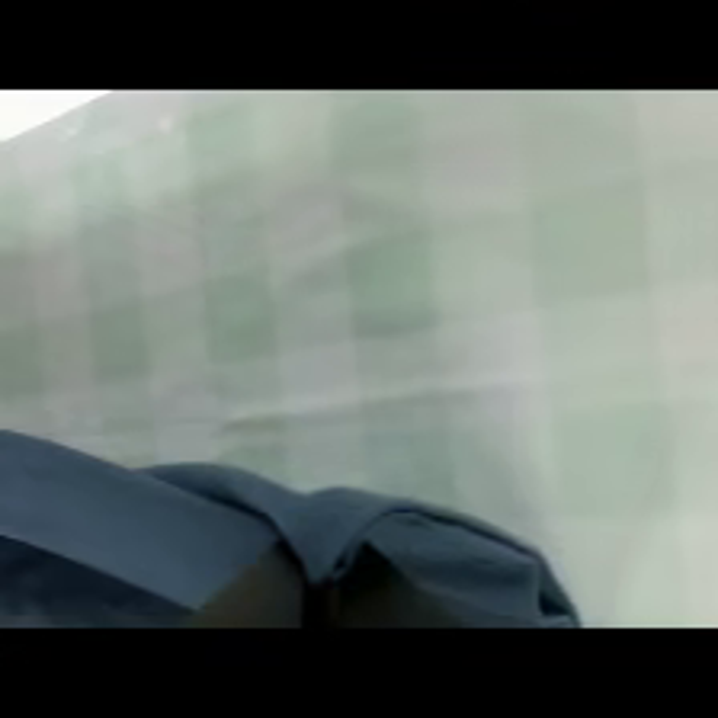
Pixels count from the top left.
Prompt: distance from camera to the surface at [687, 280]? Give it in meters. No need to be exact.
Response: 0.26 meters

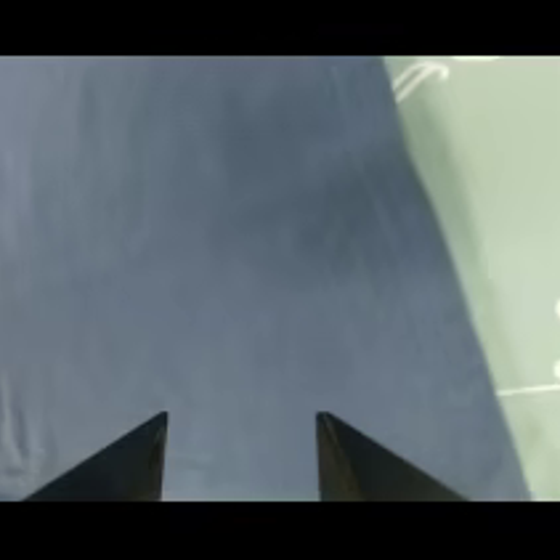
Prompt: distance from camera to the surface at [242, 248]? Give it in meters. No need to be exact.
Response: 0.29 meters

